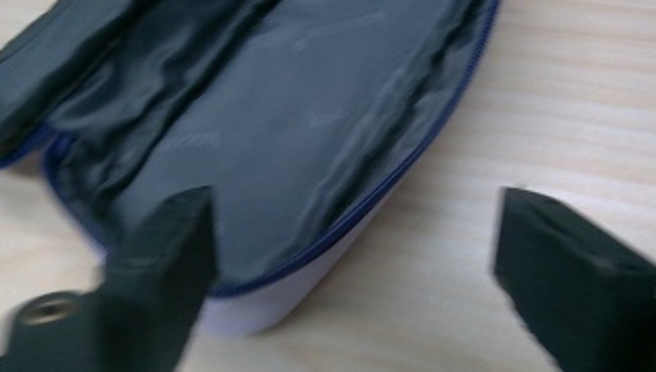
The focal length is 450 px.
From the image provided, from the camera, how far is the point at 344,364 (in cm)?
14.6

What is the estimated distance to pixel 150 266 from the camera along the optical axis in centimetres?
6.7

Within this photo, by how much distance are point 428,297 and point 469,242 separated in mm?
25

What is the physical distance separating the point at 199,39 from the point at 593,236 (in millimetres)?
197

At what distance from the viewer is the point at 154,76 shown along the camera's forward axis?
20.8 cm

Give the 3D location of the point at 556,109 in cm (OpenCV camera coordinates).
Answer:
(9.1, -3.0, 17.8)

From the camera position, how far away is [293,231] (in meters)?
0.17

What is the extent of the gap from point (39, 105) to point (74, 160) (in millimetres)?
28

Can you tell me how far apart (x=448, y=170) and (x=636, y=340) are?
10.9cm

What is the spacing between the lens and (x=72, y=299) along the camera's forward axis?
2.61 inches

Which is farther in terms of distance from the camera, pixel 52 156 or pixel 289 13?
pixel 289 13

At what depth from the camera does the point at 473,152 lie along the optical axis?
17.5 cm

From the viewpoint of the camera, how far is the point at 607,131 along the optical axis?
0.17 m

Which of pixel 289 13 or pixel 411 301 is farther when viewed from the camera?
pixel 289 13

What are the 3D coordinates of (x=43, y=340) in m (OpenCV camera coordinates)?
(-0.038, 0.021, 0.059)

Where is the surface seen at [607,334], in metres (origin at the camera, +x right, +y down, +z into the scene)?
(0.042, 0.022, 0.068)

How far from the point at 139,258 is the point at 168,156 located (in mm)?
135

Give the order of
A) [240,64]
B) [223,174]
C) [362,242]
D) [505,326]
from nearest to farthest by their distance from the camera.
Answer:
[505,326], [362,242], [223,174], [240,64]

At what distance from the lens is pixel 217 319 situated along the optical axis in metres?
0.15

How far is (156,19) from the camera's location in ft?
0.69

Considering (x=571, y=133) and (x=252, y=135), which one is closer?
(x=571, y=133)

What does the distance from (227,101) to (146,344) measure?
0.500 feet

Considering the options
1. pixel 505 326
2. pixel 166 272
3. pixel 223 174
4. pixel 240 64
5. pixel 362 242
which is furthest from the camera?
pixel 240 64
